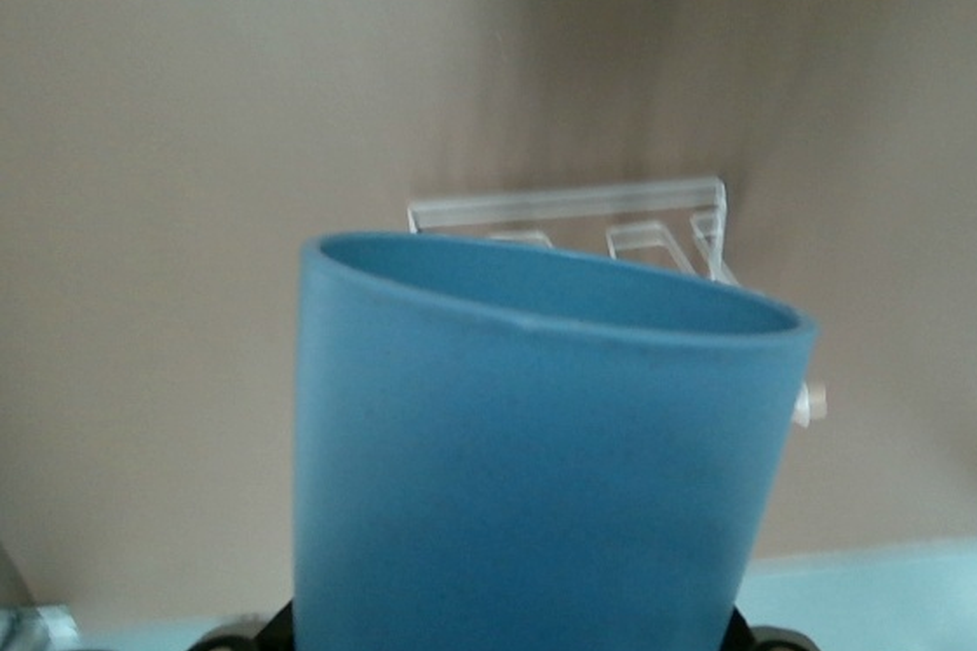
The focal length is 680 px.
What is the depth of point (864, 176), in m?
0.506
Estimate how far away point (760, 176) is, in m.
0.493
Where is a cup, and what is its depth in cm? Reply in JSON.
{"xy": [532, 489], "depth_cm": 7.5}
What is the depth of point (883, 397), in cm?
65.0
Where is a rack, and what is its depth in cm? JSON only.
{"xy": [575, 214], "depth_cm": 48.6}
